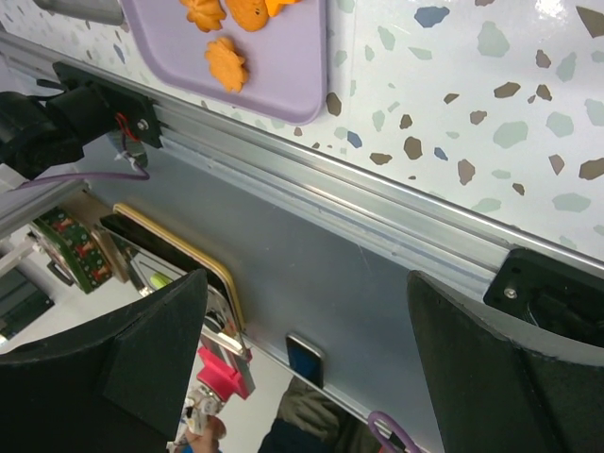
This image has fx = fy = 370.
> Who is nearer to the camera, pixel (56, 293) or pixel (513, 359)?
[A] pixel (56, 293)
[B] pixel (513, 359)
B
> how far away is pixel (204, 258) from the camera in this shot
[A] 206.3cm
[B] 112.4cm
[C] 378.5cm
[D] 61.3cm
D
> So how far away from us is pixel (108, 370) in this picture?
[A] 4.2cm
[B] 7.6cm
B
> Estimate how far from the lens pixel (553, 409) is.
[A] 3.1cm
[B] 6.0cm
B
